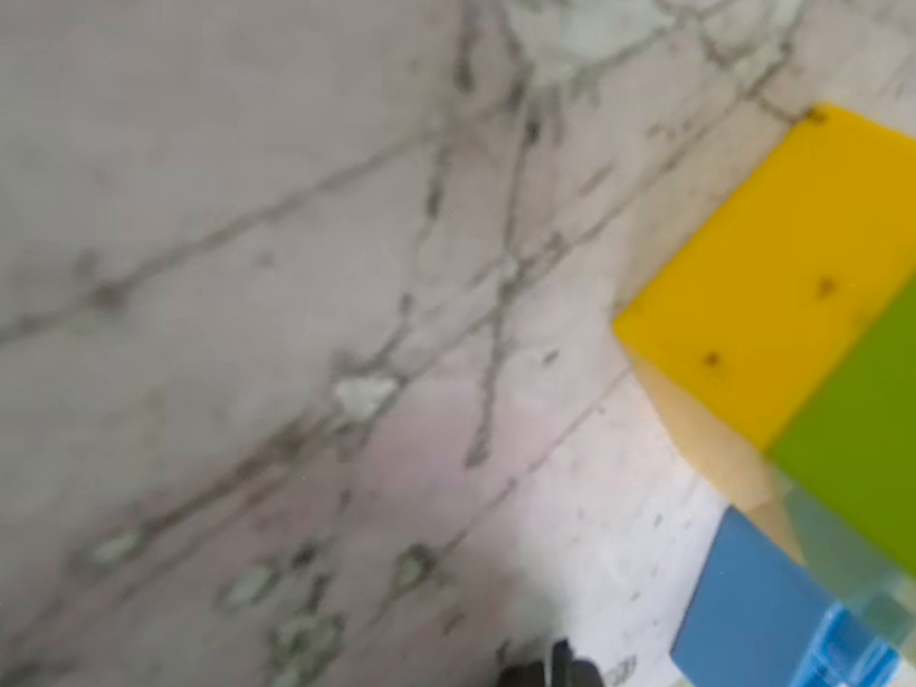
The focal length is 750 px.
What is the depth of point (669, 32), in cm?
6.0
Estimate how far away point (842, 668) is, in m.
0.107
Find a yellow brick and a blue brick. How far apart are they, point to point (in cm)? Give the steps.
Yellow brick: pixel (756, 308), depth ≈ 6.8 cm
Blue brick: pixel (772, 648), depth ≈ 11.0 cm
Offset in the image plane ≈ 5.0 cm
Depth offset = 11.0 - 6.8 = 4.2 cm
Straight-line distance = √(offset in the image plane² + depth offset²) = √(5.0² + 4.2²) = 6.5 cm
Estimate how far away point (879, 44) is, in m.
0.081
